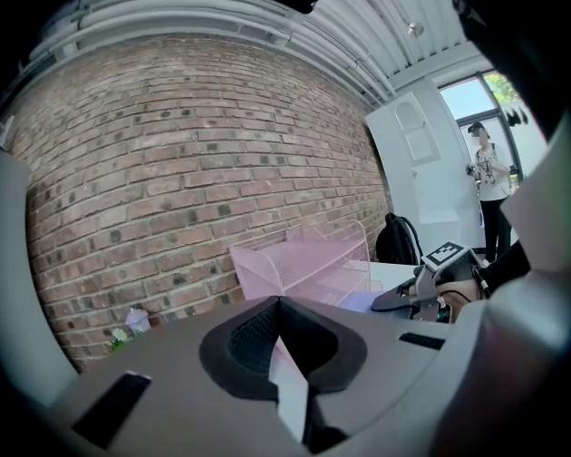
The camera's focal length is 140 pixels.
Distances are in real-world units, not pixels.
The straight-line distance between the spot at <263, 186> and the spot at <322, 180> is 0.345 meters.
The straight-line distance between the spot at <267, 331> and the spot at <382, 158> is 1.586 meters.
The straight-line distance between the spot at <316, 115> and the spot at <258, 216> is 0.793 meters.
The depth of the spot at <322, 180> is 0.691 meters.
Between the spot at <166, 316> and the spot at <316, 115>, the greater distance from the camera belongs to the spot at <316, 115>.
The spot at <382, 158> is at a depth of 1.090 meters.
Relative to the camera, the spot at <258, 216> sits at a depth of 0.493 meters.
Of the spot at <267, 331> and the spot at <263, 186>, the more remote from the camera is the spot at <263, 186>.
